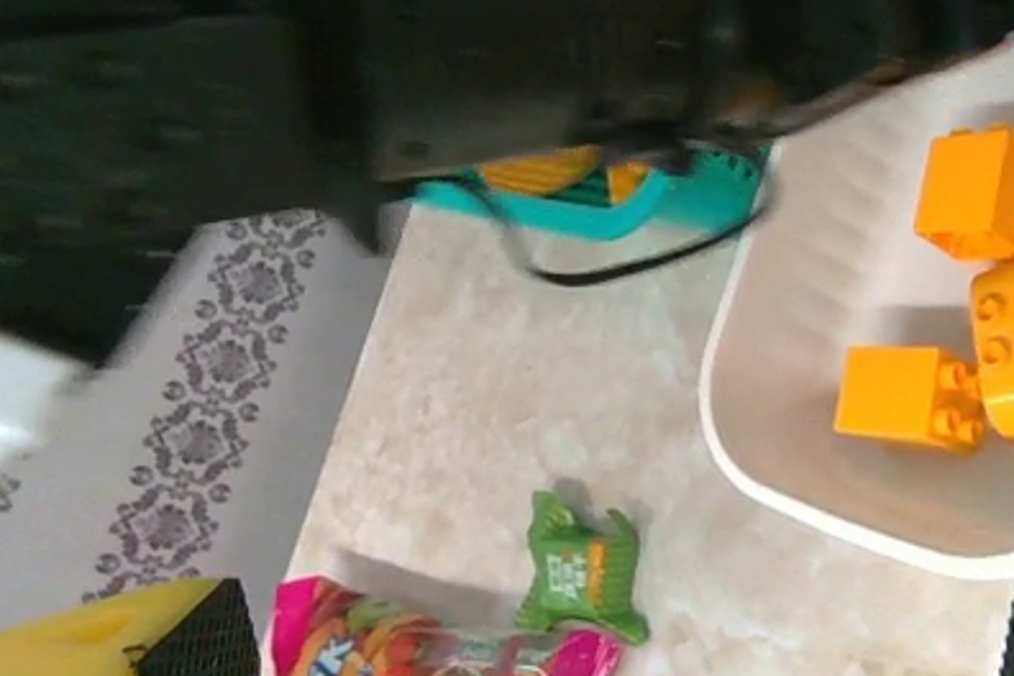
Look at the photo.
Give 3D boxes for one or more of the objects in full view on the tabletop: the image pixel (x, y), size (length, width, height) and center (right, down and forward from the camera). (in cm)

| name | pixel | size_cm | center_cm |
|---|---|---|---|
| small green toy | [582, 574] | [6.6, 5.9, 2.2] | [3.5, 10.5, 47.6] |

